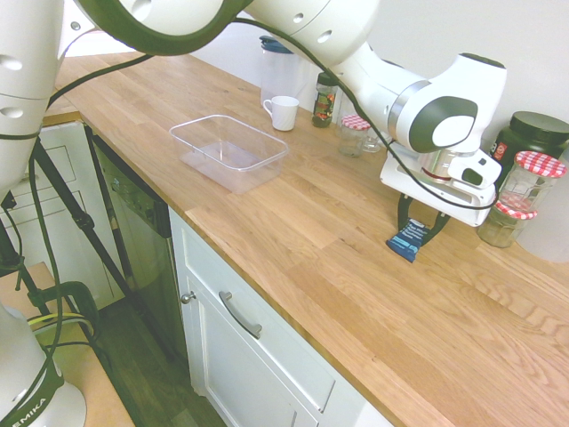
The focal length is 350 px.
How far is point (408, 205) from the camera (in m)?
0.665
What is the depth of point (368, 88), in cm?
52.2
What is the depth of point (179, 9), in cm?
20.1
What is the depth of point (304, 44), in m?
0.328
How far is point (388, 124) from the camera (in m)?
0.499
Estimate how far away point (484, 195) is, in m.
0.543
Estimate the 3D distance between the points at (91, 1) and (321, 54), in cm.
20.5
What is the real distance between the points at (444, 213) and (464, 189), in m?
0.064
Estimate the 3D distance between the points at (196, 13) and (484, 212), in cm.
52.7
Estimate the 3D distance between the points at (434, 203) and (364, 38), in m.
0.375
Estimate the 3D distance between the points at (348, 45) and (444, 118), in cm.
19.1
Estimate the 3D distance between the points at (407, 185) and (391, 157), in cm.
6.1
